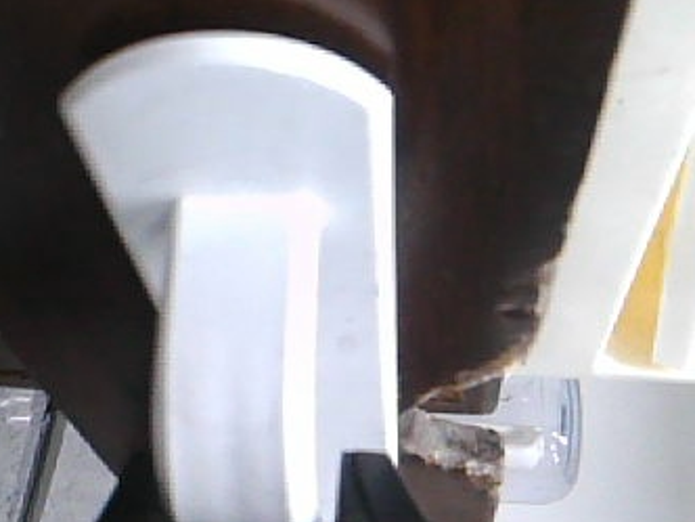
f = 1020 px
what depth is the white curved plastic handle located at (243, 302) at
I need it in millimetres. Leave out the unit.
86
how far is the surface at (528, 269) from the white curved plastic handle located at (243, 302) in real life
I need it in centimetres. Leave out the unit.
3.7
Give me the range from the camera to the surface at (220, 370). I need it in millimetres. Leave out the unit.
86
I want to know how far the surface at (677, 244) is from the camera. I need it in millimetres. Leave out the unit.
267
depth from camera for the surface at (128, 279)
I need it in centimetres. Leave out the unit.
11.4
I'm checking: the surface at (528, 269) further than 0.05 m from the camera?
Yes.
